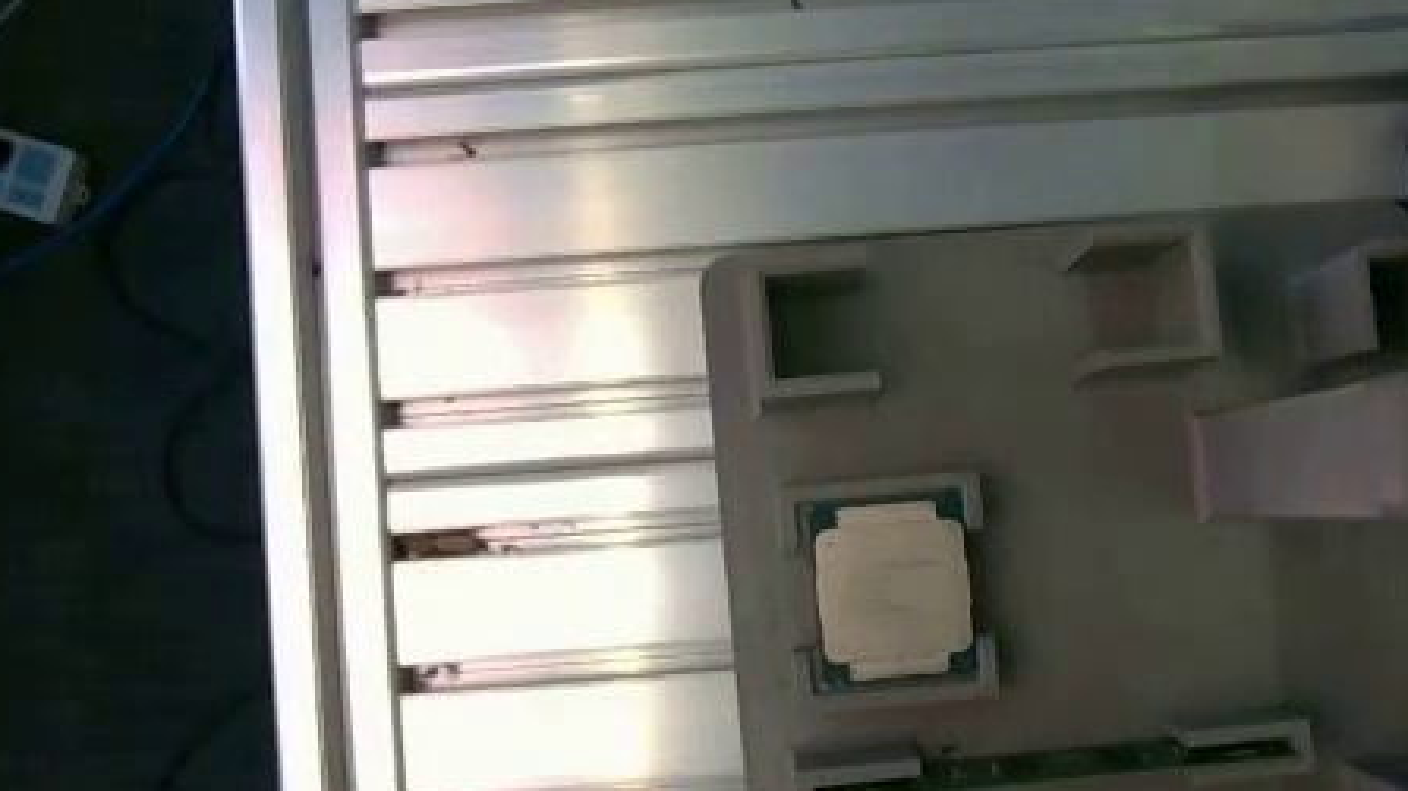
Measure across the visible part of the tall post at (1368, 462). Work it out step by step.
Actual span ≈ 2.8 cm
Edge pixels: (1362, 378), (1373, 517)
Span in the image = √((1373 − 1362)² + (517 − 378)²) = 139 px
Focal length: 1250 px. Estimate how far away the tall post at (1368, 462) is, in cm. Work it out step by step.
Depth = focal length × actual span ÷ span in the image = 1250 × 2.8 ÷ 139 = 25.2 cm
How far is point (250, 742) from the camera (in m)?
1.161
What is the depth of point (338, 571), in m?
0.373
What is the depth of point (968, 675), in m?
0.356
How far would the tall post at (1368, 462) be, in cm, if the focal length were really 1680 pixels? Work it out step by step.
Depth = focal length × actual span ÷ span in the image = 1680 × 2.8 ÷ 139 = 33.8 cm
